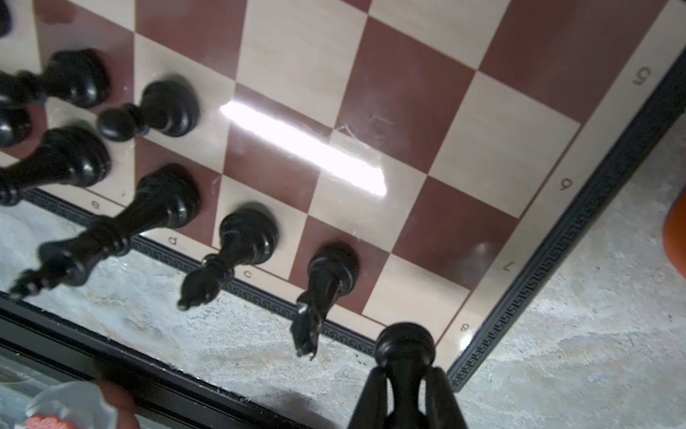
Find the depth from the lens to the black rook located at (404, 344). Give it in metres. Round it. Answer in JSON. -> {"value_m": 0.09}
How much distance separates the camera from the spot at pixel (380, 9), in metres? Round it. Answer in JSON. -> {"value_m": 0.08}
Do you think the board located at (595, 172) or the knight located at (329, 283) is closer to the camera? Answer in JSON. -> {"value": "board"}
